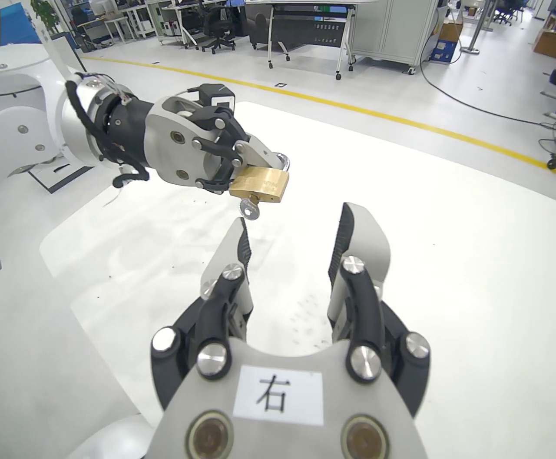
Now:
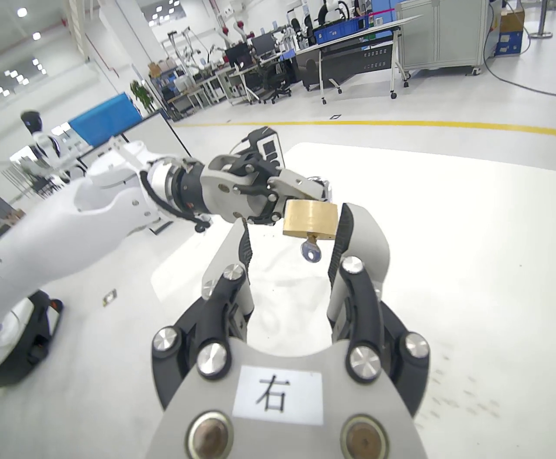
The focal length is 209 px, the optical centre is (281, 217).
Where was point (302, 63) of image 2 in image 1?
[251, 16]
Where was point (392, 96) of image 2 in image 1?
[337, 77]
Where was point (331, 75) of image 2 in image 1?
[281, 38]
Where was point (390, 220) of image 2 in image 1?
[333, 194]
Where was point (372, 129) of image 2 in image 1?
[313, 106]
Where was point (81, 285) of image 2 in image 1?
out of view
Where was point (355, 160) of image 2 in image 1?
[303, 129]
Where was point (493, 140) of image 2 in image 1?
[412, 136]
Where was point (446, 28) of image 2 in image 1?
[394, 21]
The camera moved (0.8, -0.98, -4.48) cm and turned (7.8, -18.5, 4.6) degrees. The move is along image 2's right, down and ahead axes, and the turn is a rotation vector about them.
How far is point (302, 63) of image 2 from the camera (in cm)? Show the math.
In image 1: (251, 16)
Lens distortion: too large to triangulate
Depth ~ 367.0 cm
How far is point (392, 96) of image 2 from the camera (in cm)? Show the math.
In image 1: (337, 77)
Lens distortion: small
Corrected for the turn = (337, 77) rotated by (-7.8, 18.5, -4.6) degrees = (399, 93)
Shift in x = 399 - 392 = 7 px, too small to triangulate
Depth ~ 238.4 cm
